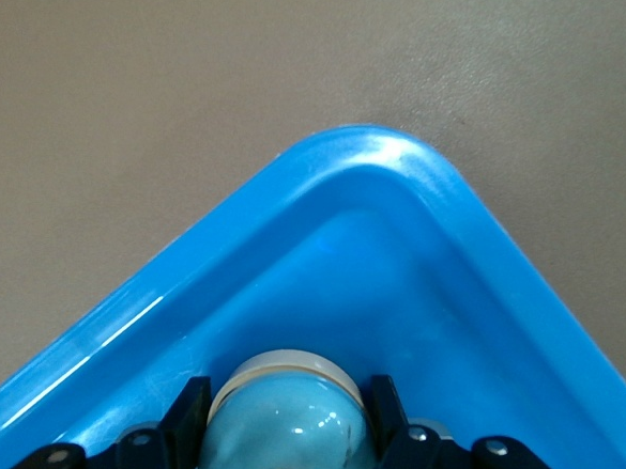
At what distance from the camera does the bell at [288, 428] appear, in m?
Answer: It's about 0.12 m away.
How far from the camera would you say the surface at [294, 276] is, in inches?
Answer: It's 6 in away.
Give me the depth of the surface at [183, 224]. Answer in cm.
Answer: Approximately 16 cm.
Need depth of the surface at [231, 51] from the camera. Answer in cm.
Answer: I'd estimate 16 cm.
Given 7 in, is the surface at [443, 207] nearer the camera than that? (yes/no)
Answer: Yes.
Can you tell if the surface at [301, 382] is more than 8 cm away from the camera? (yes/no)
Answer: Yes.
